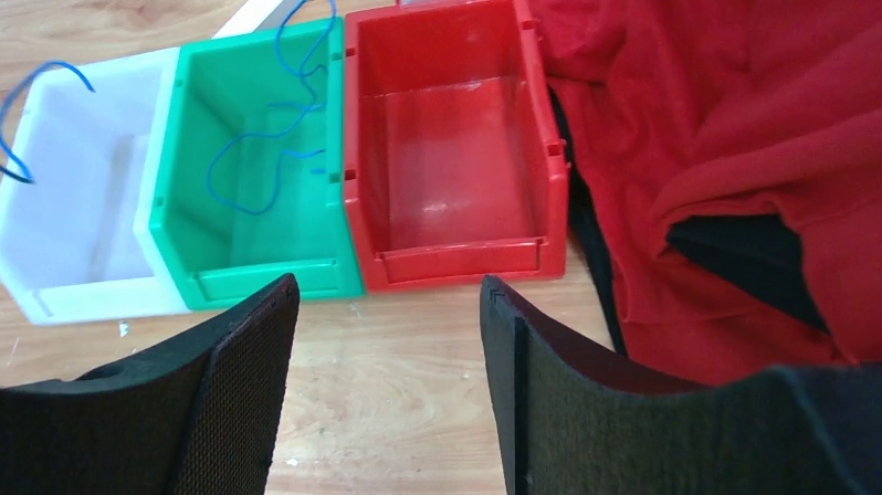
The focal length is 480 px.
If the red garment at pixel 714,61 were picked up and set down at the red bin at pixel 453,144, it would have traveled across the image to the left.
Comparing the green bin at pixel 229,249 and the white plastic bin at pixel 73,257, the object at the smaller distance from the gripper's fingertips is the green bin.
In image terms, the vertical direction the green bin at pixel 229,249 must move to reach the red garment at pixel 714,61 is up.
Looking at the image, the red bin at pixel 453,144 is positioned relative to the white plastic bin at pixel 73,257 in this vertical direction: up.
